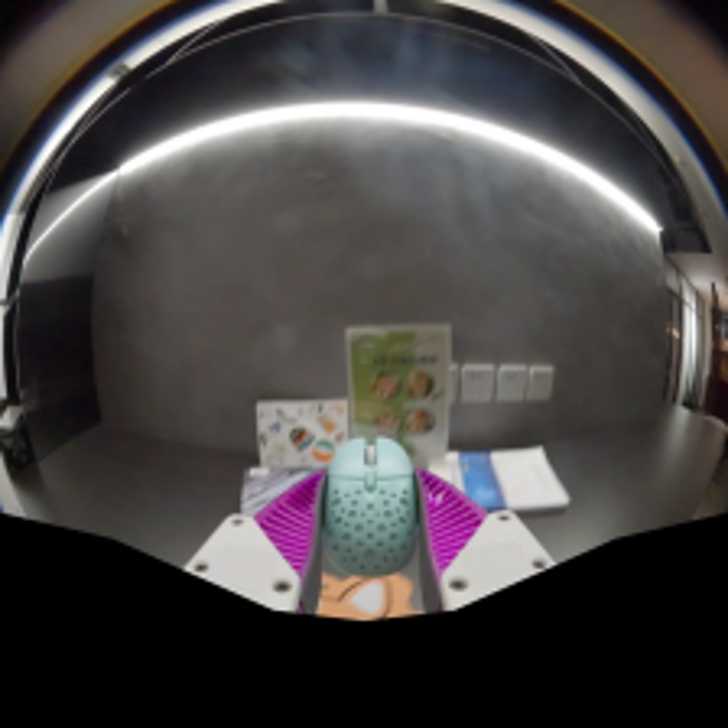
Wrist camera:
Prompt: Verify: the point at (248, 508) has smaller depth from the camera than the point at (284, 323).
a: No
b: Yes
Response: b

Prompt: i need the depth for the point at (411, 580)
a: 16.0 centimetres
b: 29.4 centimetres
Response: b

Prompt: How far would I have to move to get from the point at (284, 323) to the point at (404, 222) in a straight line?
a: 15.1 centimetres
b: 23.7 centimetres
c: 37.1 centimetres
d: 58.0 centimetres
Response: c

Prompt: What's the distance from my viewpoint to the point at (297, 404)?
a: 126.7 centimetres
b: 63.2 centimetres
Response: b

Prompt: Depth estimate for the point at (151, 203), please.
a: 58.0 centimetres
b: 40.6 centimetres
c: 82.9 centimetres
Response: a

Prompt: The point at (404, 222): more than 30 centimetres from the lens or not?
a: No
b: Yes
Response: b

